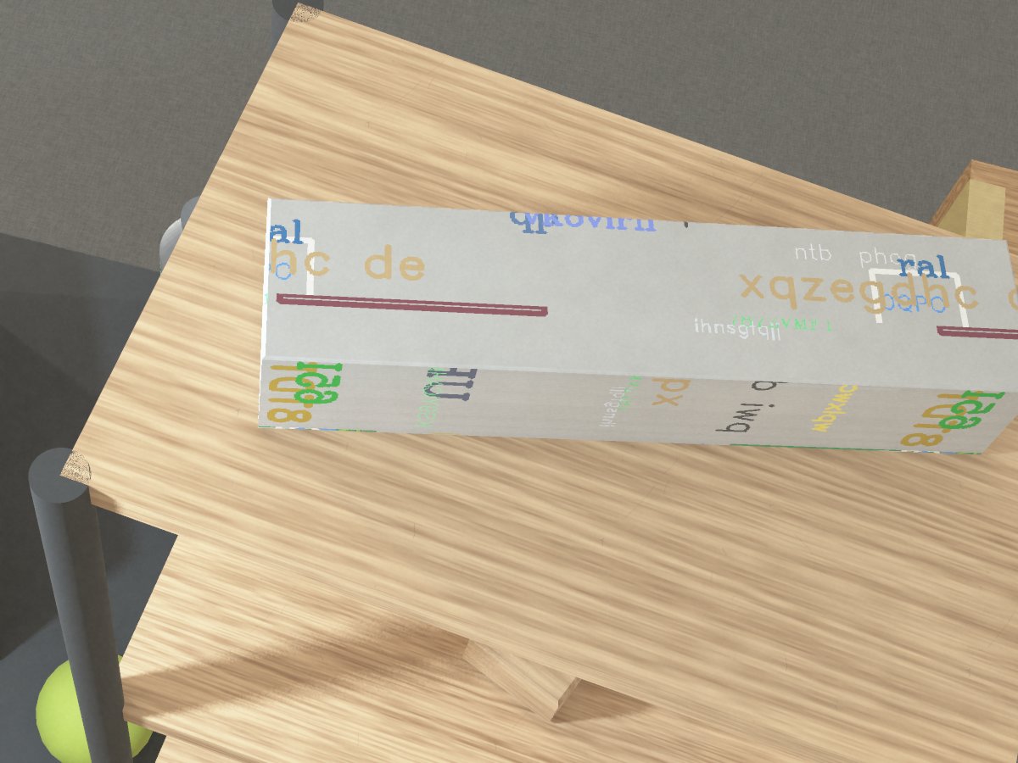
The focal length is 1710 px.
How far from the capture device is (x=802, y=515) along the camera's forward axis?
46.3 centimetres

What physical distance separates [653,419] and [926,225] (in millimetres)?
122

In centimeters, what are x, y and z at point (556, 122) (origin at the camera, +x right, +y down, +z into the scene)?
(1.4, -7.8, 51.3)

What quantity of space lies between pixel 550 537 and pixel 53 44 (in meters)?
1.905

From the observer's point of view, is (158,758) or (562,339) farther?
(158,758)

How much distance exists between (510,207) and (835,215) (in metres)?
0.099

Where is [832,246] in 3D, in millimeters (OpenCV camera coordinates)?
(87, -36, 459)

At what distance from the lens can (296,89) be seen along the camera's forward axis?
504mm

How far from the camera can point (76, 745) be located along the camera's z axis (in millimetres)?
941

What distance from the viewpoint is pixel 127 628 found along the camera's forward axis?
3.373 ft

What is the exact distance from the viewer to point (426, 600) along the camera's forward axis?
0.436 metres

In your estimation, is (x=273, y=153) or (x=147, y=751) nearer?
(x=273, y=153)

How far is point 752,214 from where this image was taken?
0.508 meters

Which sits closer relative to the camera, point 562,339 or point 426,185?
point 562,339

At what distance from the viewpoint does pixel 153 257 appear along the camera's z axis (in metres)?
2.071

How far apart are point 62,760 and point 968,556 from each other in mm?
635

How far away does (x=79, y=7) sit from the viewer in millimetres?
2229

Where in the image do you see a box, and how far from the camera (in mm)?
(633, 330), 437 mm
